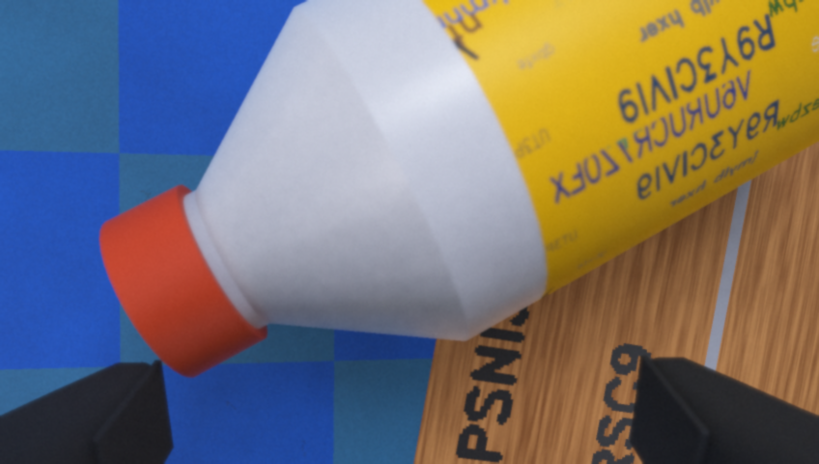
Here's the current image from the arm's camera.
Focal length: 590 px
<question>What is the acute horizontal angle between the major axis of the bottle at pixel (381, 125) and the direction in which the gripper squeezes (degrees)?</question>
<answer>~27°</answer>
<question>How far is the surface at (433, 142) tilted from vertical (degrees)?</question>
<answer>~86°</answer>
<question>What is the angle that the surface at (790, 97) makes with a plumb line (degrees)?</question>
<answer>~57°</answer>
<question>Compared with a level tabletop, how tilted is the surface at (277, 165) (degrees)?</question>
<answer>~40°</answer>
